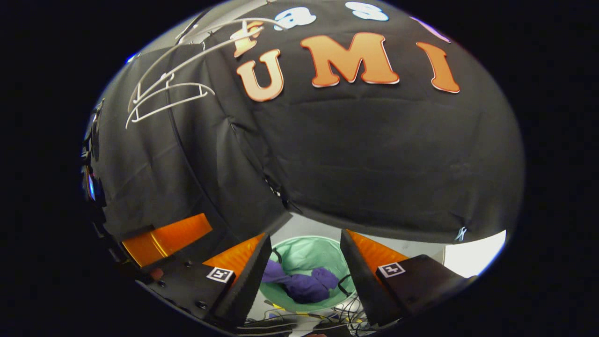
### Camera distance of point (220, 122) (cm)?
~91.8 cm

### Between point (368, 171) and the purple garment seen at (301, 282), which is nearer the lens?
the purple garment seen at (301, 282)

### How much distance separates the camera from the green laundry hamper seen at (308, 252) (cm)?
~46.5 cm

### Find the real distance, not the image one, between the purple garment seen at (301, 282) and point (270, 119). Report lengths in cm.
~89.8 cm

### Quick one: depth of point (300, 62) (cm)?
~49.6 cm

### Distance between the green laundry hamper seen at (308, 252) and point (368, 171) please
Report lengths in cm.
~47.1 cm

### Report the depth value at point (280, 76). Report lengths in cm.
~58.7 cm

